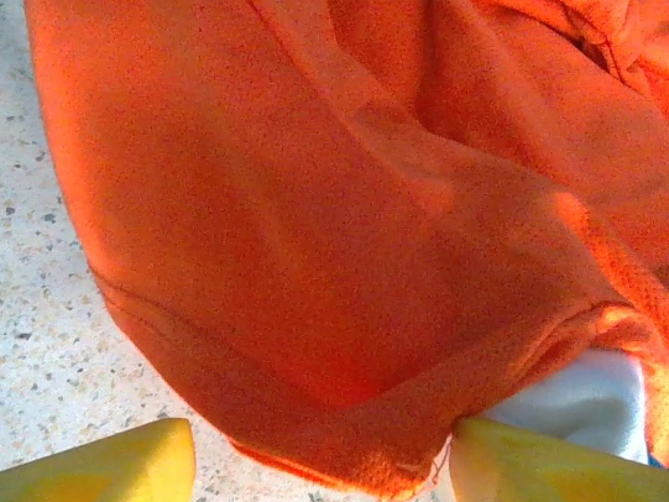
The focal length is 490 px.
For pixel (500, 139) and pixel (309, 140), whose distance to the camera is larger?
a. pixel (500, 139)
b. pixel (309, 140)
a
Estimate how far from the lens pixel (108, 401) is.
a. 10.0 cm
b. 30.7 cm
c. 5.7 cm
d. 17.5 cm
d
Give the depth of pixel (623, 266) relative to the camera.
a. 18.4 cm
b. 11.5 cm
b
